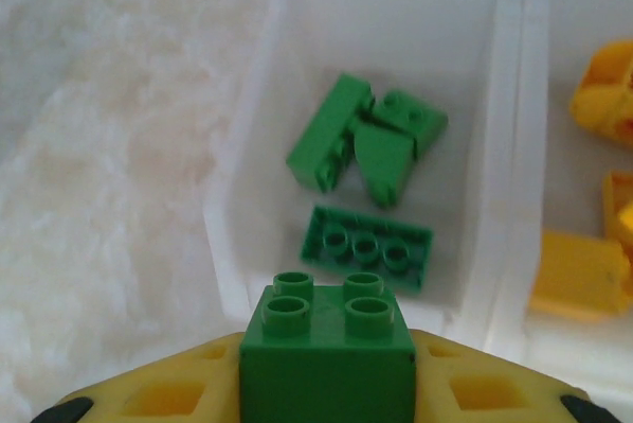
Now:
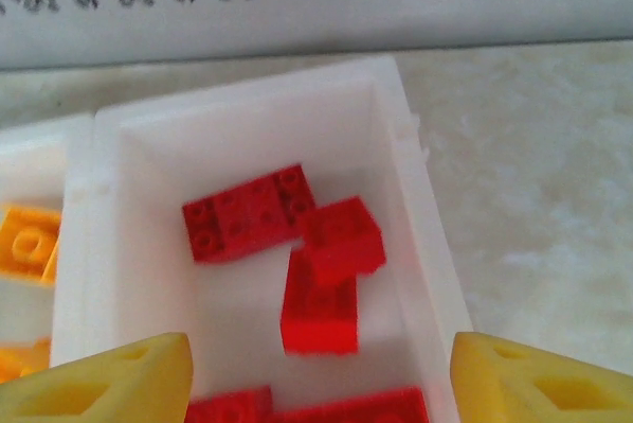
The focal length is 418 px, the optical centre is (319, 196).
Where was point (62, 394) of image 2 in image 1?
on the gripper
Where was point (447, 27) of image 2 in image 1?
out of view
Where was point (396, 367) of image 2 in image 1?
out of view
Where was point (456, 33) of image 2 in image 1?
out of view
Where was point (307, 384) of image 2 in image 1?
out of view
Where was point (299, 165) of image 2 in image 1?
out of view
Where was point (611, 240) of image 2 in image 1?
out of view
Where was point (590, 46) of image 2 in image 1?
out of view
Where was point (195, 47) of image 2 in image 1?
out of view
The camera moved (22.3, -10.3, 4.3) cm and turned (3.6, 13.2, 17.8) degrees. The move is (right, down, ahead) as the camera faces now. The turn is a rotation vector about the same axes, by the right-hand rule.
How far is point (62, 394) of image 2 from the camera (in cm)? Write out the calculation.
In image 1: it moves with the camera, so can't triangulate
Depth by eye: about 7.0 cm
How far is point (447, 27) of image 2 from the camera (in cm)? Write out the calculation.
In image 1: out of view, so can't triangulate
Depth by eye: about 25.4 cm
